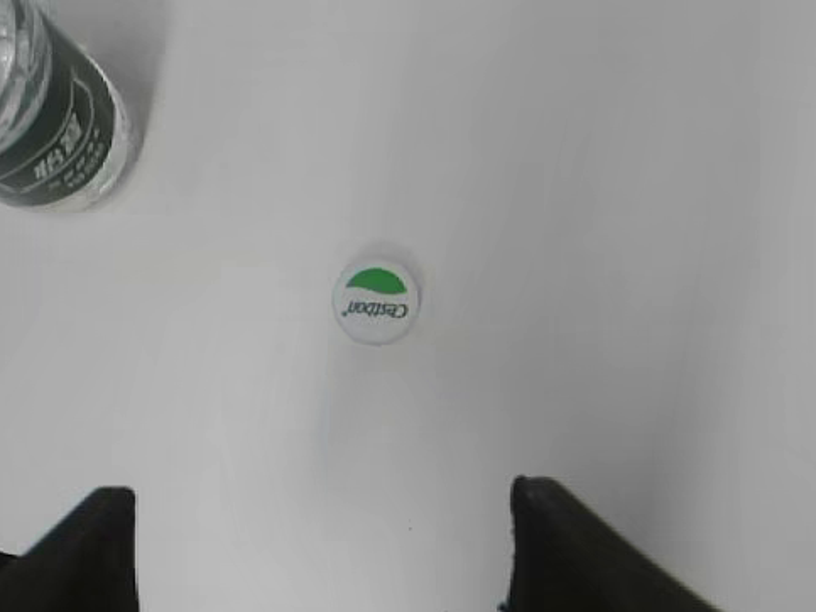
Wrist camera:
Estimate the left/right move needed to align the gripper with the green half-circle. Use inches. No need to be exact.
right by 1 inch
After going 12 inches forward, am I still short of the green half-circle? (yes/no)
no
